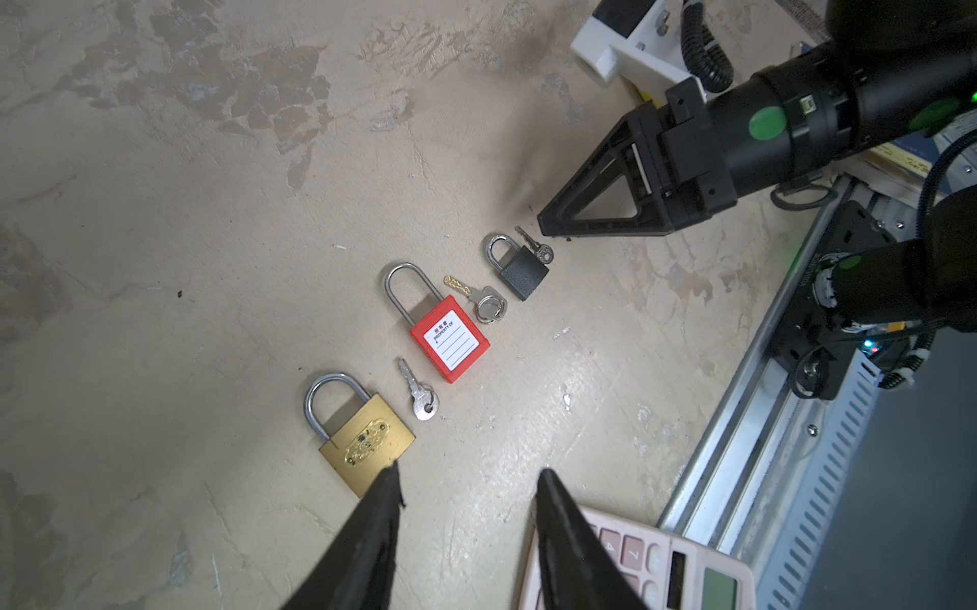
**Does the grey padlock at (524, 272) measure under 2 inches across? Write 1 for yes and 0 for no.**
1

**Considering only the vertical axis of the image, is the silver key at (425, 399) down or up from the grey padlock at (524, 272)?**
Down.

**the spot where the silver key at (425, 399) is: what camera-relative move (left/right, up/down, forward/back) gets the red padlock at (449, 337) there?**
Left by 0.7 inches / down by 1.7 inches / forward by 0.3 inches.

